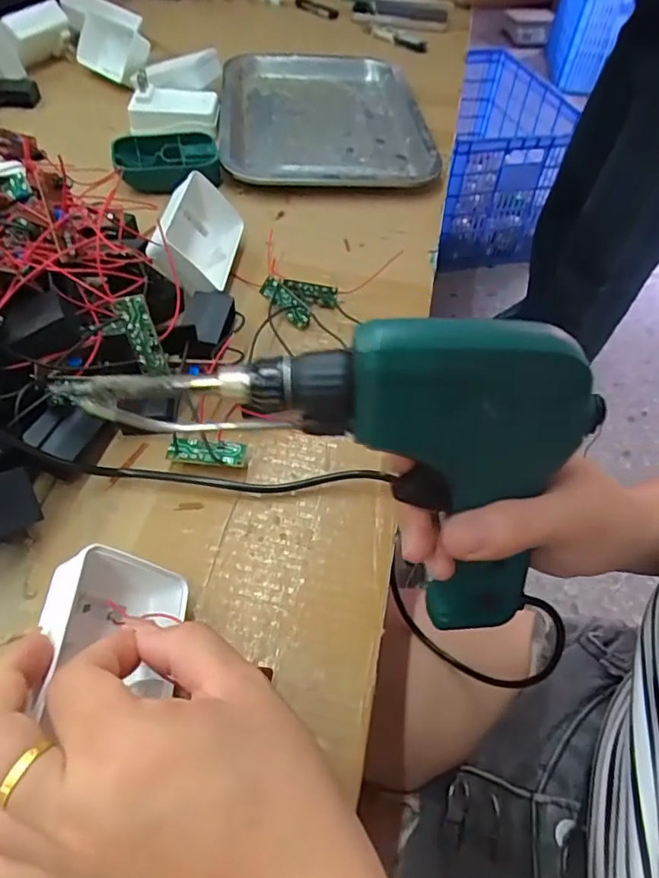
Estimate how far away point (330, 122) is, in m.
0.579
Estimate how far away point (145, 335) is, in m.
0.299
